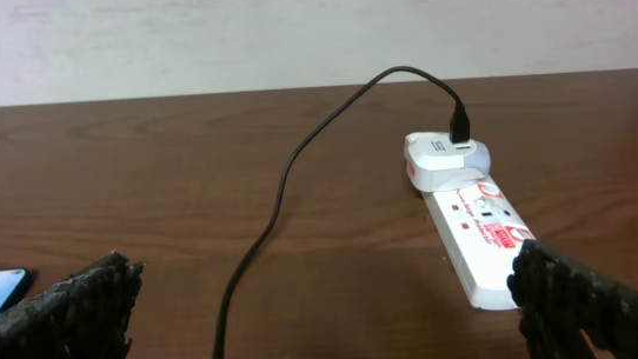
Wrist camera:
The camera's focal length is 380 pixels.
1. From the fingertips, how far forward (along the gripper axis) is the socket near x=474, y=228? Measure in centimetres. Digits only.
17.4
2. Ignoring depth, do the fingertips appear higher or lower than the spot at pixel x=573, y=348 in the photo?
higher
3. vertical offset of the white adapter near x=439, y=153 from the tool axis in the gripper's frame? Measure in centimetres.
down 7.4
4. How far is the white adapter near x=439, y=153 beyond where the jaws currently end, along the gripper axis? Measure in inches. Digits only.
9.1
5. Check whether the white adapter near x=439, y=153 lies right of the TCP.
yes
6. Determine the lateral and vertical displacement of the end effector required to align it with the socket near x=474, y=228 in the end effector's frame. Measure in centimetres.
right 12.7, down 11.3
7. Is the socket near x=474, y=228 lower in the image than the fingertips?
no
